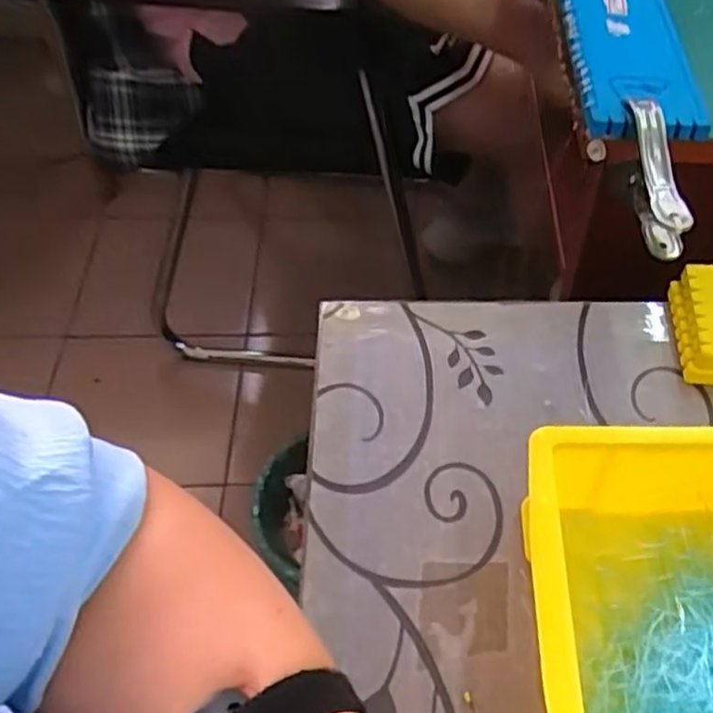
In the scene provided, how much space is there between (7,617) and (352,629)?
162mm

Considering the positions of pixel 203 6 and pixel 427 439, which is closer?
pixel 427 439

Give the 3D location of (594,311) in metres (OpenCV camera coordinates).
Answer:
(0.164, -0.029, 0.486)

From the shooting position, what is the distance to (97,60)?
1.09 meters

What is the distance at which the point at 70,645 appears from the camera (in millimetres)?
289

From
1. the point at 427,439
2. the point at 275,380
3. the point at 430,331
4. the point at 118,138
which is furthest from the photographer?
the point at 275,380

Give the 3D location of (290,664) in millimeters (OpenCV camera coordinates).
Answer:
(-22, 114, 273)

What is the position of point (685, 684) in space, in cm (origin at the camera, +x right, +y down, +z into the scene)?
(14.9, 14.9, 30.2)

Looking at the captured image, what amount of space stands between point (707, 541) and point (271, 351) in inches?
43.40

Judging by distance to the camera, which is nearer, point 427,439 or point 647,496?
point 647,496

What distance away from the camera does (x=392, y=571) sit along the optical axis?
1.262 feet

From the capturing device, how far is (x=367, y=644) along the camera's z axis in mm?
363

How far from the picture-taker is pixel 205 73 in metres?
1.09

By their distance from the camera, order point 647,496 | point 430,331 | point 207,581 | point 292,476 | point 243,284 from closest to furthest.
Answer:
point 207,581
point 647,496
point 430,331
point 292,476
point 243,284

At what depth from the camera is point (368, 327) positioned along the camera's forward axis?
0.49 m

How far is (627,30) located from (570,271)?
0.19m

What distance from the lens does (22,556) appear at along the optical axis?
0.855ft

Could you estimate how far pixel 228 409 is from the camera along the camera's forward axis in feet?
4.96

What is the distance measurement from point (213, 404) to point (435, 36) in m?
0.85

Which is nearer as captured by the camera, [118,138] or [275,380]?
[118,138]

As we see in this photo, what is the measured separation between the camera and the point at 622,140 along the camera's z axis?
485 millimetres

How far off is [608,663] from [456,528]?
10.7 cm

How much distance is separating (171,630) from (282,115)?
88.8cm
